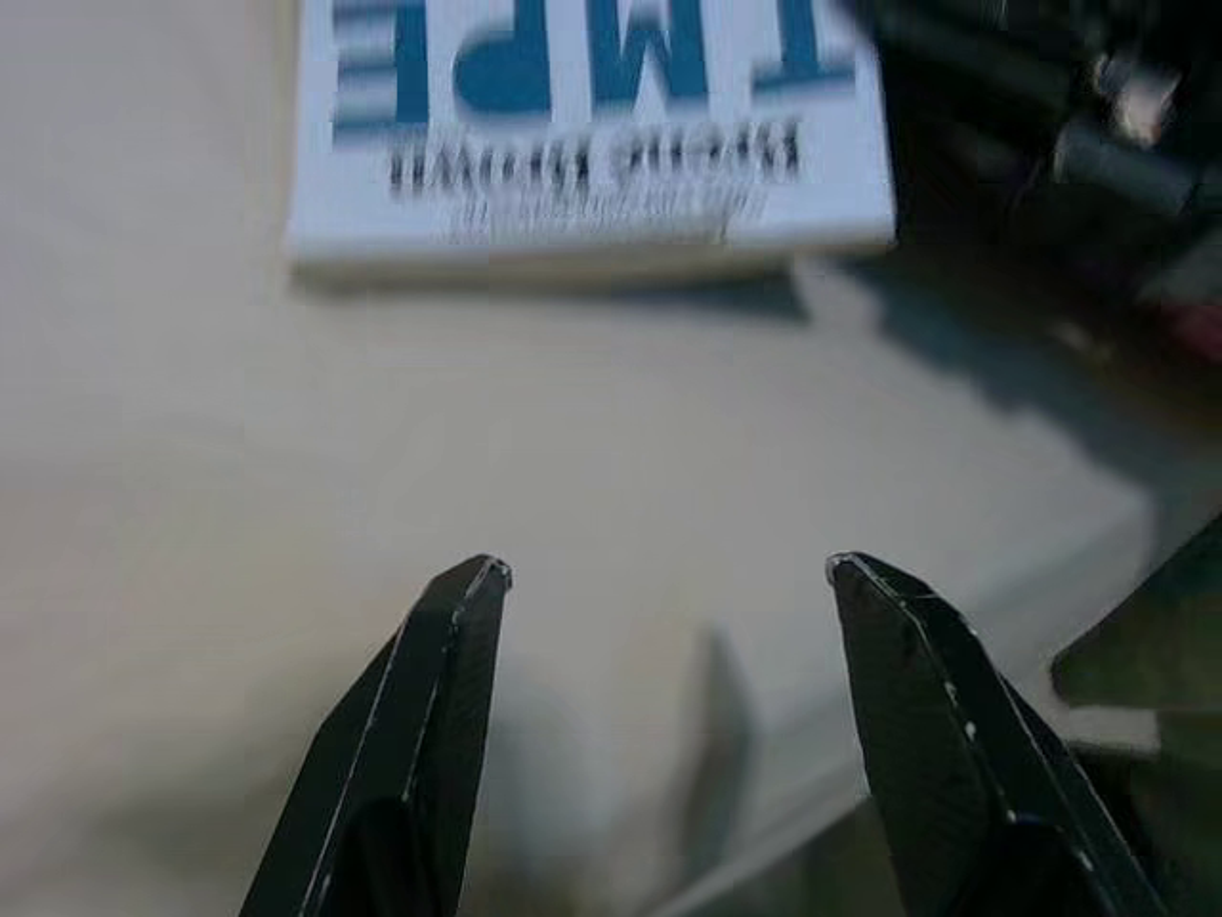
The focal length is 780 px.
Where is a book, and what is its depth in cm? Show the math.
Position in the image: (617, 138)
Edges: (296, 138), (884, 138)
Size in pixels = 884 − 296 = 588 px
Real size ≈ 12.6 cm
Distance from the camera = focal length × real size ÷ size in pixels = 780 × 12.6 ÷ 588 = 16.7 cm
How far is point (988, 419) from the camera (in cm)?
19.7
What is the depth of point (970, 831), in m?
0.067
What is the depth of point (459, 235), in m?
0.161
